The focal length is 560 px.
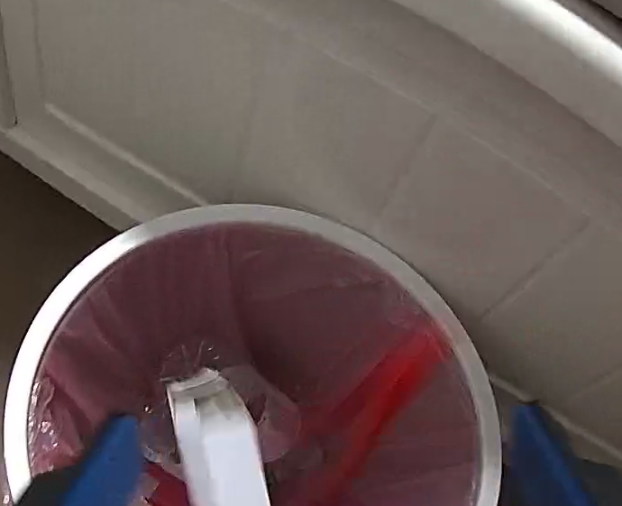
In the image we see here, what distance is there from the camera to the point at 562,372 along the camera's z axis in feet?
1.11

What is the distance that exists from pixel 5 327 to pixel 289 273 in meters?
0.36

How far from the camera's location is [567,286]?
0.934 feet

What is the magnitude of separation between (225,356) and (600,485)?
0.36 meters

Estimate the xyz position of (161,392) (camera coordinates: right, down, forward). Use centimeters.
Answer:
(-11.2, 10.4, 39.6)

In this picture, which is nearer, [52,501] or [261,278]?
[52,501]

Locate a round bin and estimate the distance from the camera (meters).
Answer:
(27, 356), 0.248 meters

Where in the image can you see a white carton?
(230, 501)

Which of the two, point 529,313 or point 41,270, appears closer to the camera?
point 529,313

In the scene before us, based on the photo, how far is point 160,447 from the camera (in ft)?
1.30

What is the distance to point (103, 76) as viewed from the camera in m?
0.35

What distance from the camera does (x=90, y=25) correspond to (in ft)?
1.05

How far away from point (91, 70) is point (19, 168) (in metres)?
0.33

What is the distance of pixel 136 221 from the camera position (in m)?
0.44

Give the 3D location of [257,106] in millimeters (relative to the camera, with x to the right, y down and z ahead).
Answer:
(-31, -83, 307)

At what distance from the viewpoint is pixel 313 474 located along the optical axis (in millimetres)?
442

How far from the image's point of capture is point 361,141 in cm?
28.9

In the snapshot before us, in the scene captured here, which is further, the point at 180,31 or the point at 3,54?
the point at 3,54

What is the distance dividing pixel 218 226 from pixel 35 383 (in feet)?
0.45
